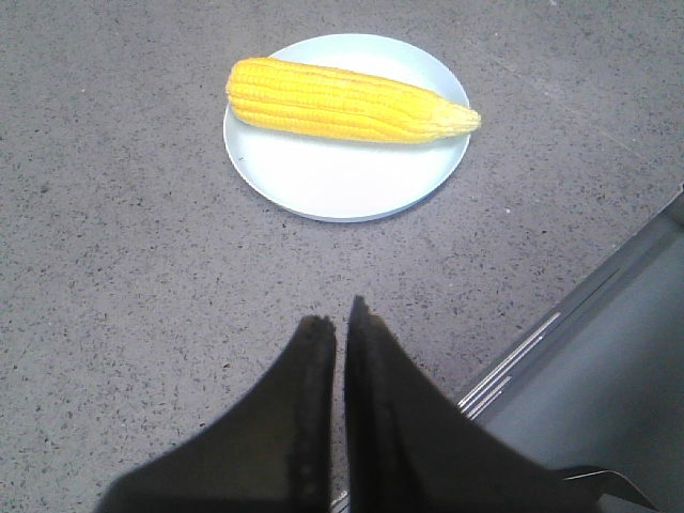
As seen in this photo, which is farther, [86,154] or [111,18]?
[111,18]

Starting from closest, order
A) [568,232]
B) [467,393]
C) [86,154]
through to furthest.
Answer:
[467,393]
[568,232]
[86,154]

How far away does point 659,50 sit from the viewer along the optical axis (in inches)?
17.35

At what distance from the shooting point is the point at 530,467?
0.212ft

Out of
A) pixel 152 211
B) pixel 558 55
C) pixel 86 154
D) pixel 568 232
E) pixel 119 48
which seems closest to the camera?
pixel 568 232

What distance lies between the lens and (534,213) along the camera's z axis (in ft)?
1.183

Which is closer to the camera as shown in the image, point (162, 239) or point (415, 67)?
point (162, 239)

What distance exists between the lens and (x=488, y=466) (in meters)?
0.064

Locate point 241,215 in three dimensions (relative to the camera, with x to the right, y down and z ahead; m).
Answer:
(-0.072, -0.012, 0.371)

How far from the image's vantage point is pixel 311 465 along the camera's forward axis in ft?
0.213

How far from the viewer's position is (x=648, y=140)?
1.278 feet

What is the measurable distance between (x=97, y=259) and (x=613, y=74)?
1.373 feet

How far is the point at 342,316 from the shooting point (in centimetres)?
32.6

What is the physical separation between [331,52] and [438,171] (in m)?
0.149

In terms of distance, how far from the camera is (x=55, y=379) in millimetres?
314

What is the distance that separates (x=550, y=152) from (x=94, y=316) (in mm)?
335

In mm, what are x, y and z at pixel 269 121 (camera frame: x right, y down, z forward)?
(-53, -81, 383)

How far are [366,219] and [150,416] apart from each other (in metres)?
0.177

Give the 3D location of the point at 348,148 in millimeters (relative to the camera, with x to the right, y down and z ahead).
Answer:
(5, -64, 394)

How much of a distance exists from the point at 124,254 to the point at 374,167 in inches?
7.27

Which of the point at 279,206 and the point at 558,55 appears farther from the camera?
the point at 558,55

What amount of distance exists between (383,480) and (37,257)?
0.361 metres

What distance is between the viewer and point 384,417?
77 mm
